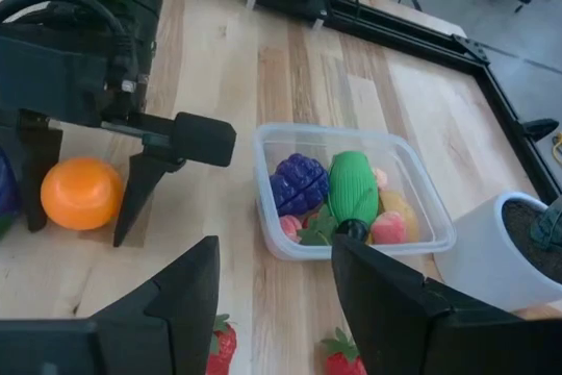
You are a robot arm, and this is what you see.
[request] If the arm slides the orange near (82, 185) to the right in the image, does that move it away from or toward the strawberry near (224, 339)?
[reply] toward
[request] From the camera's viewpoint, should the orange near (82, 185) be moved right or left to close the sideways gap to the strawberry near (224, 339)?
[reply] right
